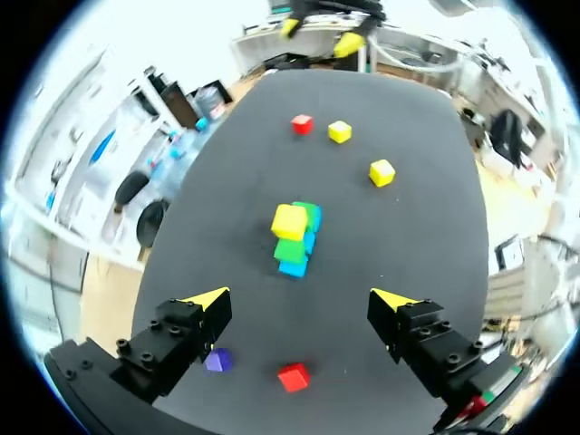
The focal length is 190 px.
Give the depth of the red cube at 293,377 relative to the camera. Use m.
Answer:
about 0.187 m
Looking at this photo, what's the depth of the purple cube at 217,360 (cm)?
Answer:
about 20.7 cm
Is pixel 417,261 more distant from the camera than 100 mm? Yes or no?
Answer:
yes
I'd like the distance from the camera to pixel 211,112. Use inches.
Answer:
about 61.3 in
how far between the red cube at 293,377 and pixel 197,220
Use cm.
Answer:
about 32.2 cm
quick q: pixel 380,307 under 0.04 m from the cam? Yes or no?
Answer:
no
